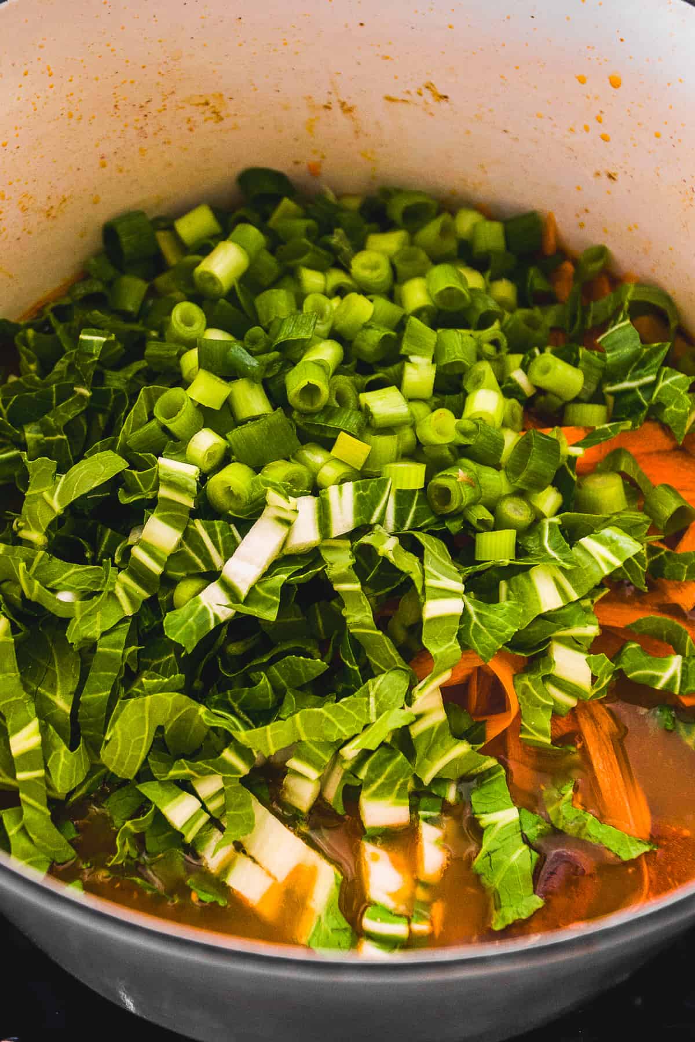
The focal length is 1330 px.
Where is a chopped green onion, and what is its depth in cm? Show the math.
Pixel: (264, 440)
Edge pixels: (231, 447), (295, 433)
Size in the image = sqrt((295 - 231)^2 + (447 - 433)^2) = 66 px
Real size ≈ 1.7 cm
Distance from the camera = focal length * real size / size in the image = 1330 * 1.7 / 66 = 34.3 cm
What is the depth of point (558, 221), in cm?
40.4
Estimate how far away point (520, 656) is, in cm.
34.4
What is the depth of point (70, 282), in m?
0.404
